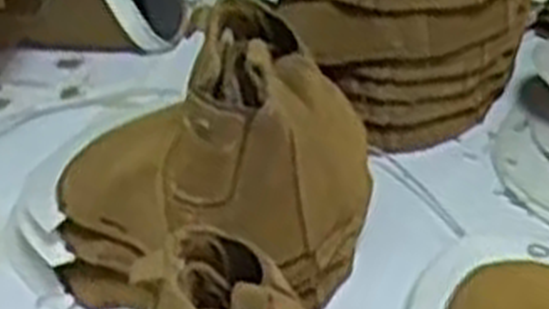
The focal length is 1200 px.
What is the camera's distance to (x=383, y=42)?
0.896 m

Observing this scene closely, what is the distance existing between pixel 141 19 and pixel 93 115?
0.363 feet

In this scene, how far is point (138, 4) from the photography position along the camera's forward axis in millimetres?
1061

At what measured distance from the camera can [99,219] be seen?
2.611 ft

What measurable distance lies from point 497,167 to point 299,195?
0.866ft

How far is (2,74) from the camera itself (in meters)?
1.088

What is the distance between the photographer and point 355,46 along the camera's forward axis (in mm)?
919

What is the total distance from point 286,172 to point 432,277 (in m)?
0.154

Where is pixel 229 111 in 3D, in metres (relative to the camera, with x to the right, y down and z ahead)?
(-0.025, -0.024, 0.691)

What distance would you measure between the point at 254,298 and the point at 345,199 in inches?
7.29

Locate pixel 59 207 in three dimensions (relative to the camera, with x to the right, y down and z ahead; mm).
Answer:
(-140, 35, 808)

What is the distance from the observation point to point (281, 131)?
0.693 m

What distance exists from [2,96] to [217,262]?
18.37 inches

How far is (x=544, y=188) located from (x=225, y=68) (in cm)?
29.7

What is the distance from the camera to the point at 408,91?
912 mm

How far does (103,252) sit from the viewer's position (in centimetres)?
81.3

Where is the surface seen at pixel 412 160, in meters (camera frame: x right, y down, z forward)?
(0.108, 0.005, 0.940)

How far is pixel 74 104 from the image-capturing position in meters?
1.011
